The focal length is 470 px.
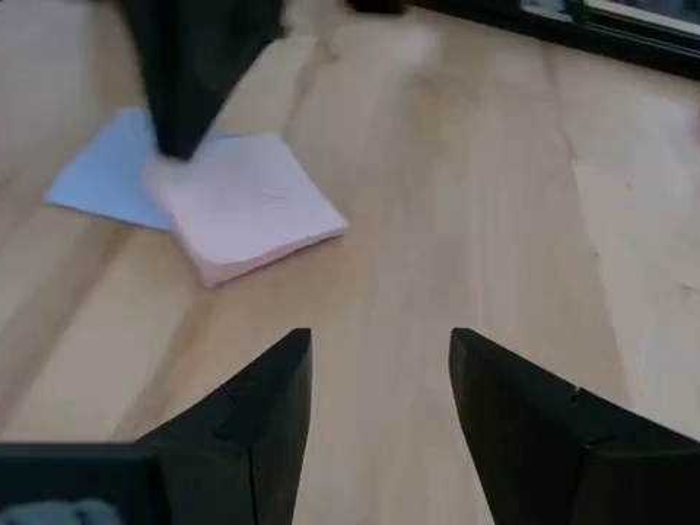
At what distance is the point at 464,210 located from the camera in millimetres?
272

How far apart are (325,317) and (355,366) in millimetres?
26

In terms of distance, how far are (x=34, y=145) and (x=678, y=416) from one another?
334mm

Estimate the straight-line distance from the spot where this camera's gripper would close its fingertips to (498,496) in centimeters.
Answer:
3.9

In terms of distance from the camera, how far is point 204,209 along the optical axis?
8.42 inches

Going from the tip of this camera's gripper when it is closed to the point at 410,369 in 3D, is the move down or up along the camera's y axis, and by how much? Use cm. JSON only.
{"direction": "down", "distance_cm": 2.5}

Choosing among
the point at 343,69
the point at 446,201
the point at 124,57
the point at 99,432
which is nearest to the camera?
the point at 99,432

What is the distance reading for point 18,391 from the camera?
15.9 centimetres

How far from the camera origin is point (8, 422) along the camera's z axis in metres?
0.152

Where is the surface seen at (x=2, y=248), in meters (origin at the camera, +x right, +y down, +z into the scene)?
(-0.148, -0.006, 0.195)

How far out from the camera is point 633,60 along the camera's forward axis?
18.61 inches

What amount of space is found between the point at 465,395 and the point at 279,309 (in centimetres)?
12.1

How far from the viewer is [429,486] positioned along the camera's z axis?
6.59 inches

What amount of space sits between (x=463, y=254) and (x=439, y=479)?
117mm

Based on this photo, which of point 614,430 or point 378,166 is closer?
point 614,430

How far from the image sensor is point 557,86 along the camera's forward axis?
1.331ft

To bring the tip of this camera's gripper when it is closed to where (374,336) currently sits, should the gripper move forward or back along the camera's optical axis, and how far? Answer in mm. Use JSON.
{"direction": "forward", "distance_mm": 95}

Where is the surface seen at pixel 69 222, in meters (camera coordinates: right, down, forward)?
(-0.129, -0.018, 0.211)

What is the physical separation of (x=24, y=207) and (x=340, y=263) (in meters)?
0.149

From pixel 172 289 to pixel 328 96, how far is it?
0.618 feet

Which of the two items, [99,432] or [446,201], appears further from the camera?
[446,201]

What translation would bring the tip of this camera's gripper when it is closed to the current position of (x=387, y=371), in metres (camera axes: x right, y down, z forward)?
(0.008, 0.026, 0.085)

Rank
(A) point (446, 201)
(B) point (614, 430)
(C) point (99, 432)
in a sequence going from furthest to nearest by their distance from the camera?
1. (A) point (446, 201)
2. (C) point (99, 432)
3. (B) point (614, 430)

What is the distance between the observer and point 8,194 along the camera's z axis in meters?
0.214

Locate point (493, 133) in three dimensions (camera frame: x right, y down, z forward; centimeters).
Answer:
(10.1, -9.1, 33.5)

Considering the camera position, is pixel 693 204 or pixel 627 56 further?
pixel 627 56

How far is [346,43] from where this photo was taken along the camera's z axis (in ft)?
1.264
